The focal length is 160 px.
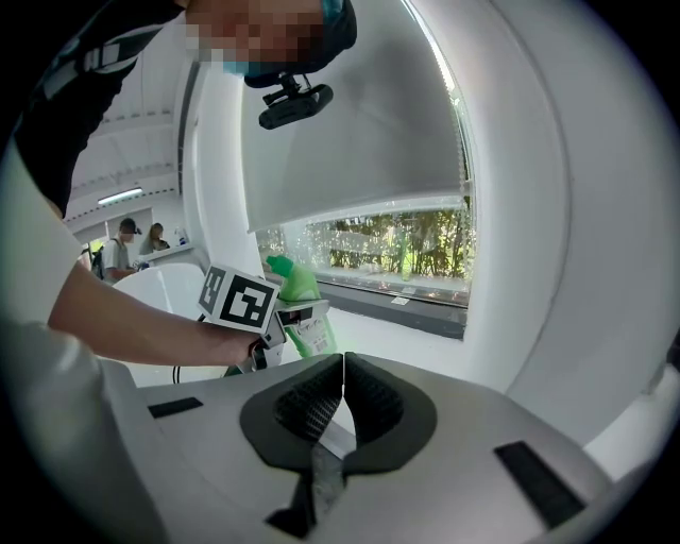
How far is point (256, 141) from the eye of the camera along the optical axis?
450 mm

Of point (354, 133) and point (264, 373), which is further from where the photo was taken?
point (354, 133)

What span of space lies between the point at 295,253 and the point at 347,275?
43.3cm

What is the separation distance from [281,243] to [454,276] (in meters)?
1.002

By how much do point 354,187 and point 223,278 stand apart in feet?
0.846

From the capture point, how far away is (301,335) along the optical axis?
0.265m

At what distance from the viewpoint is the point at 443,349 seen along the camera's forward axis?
1.007 feet

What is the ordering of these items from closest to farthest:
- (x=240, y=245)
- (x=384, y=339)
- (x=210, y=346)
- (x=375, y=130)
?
1. (x=210, y=346)
2. (x=375, y=130)
3. (x=384, y=339)
4. (x=240, y=245)

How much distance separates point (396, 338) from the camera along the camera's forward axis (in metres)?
0.381

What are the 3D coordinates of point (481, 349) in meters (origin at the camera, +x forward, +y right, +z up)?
(0.209, 0.240, -0.131)

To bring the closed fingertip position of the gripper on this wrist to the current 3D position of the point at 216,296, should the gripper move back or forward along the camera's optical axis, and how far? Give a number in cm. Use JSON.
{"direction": "forward", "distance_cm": 4.4}

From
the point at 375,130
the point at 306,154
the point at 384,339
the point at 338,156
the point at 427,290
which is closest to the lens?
the point at 375,130

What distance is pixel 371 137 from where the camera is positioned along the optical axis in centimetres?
22.5

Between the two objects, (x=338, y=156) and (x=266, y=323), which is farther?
(x=338, y=156)

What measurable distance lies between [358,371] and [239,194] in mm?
843

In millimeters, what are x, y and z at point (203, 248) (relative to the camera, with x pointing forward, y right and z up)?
(1245, -1320, 237)

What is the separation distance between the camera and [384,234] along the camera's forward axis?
0.590 metres

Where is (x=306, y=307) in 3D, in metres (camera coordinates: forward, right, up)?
(0.252, -0.057, -0.056)

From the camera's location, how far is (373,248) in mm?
632

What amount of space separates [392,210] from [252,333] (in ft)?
1.802

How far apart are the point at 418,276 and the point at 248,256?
0.757 metres

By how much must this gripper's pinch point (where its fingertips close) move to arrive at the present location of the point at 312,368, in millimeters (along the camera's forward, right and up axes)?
(-23, -10, -1)

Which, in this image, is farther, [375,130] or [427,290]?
[427,290]

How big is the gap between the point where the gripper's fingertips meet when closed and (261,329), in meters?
0.119

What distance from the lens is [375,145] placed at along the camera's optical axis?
0.741 feet

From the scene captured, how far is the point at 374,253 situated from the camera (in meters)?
0.637

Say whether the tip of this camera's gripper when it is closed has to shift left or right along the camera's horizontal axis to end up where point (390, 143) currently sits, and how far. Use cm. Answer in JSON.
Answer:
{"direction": "right", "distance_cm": 8.4}
